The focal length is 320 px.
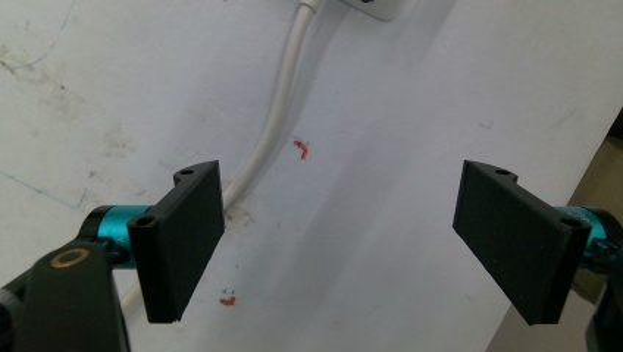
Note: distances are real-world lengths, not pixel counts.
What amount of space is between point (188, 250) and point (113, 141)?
0.440 feet

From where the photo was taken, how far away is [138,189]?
18.2 centimetres

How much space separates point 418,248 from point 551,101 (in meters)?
0.109

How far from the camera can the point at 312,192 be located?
0.588 ft

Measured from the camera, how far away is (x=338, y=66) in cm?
17.6

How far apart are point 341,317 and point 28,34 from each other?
240 mm

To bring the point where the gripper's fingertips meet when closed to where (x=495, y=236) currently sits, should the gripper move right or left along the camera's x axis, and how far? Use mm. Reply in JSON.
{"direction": "right", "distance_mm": 42}

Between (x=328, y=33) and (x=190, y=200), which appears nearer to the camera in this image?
(x=190, y=200)

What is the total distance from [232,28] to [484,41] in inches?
5.45

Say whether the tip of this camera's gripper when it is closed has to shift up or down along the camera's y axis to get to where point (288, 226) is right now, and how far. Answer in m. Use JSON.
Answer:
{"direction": "down", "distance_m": 0.027}

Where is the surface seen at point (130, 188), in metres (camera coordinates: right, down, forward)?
(-0.104, 0.007, 0.182)

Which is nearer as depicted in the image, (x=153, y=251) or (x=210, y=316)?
(x=153, y=251)

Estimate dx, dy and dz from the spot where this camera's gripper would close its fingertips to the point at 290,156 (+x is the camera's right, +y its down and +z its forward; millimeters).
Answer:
(-22, -13, 67)

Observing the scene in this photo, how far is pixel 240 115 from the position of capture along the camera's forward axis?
17.9 cm

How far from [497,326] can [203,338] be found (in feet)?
0.554

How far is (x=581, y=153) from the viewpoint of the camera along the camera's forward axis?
0.175m

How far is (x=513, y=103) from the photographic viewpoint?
17.4cm

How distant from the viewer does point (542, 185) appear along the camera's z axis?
0.577ft

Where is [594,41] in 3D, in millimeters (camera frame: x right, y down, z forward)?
(153, -73, 172)

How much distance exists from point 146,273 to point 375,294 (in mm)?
140

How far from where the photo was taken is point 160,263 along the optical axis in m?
0.070

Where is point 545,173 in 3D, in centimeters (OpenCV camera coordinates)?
(13.0, -0.1, 17.6)

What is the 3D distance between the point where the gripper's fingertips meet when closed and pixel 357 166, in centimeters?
6.9

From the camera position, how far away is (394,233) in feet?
0.588
